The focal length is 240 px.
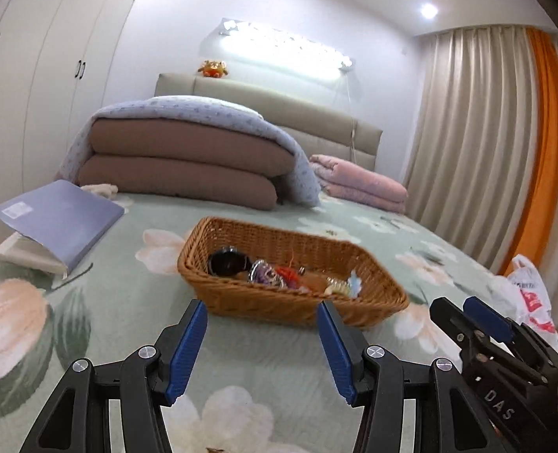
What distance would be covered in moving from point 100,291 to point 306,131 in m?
1.81

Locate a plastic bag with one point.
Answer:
(532,295)

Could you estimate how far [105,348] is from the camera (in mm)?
163

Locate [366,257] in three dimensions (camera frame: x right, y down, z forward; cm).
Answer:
(15.1, 5.2, 39.7)

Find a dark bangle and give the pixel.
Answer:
(228, 262)

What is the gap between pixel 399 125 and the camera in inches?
82.86

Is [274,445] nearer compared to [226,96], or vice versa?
[274,445]

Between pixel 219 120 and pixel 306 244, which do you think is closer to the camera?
pixel 306 244

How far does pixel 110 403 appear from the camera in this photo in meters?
0.12

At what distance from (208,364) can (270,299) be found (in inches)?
3.47

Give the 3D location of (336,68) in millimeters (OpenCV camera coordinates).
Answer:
(533, -1425, 1796)

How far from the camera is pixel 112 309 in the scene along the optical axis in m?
0.21

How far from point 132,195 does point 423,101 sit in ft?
8.59

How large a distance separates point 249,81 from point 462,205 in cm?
194.6

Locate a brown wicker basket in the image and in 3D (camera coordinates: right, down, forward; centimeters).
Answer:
(269, 306), at (-1.0, 8.5, 24.7)

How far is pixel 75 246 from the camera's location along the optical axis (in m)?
0.26

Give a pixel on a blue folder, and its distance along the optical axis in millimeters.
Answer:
(57, 218), 269 millimeters

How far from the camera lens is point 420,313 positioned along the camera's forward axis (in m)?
0.37

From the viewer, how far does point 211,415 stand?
14.3 cm

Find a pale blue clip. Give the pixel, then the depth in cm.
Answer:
(355, 281), 32.6 cm

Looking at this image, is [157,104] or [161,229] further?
[157,104]

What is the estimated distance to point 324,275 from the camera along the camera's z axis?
0.40m
